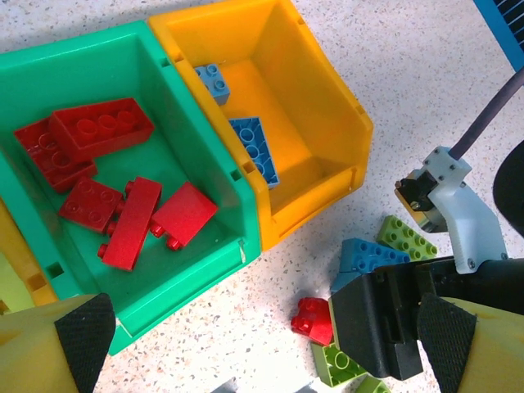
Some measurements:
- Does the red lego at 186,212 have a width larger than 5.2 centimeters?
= No
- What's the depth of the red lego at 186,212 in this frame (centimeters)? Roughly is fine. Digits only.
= 23
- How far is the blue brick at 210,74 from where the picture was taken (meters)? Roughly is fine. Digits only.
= 0.28
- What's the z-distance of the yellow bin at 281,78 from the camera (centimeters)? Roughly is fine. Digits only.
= 30
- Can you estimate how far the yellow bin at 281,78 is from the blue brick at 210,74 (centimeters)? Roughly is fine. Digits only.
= 7
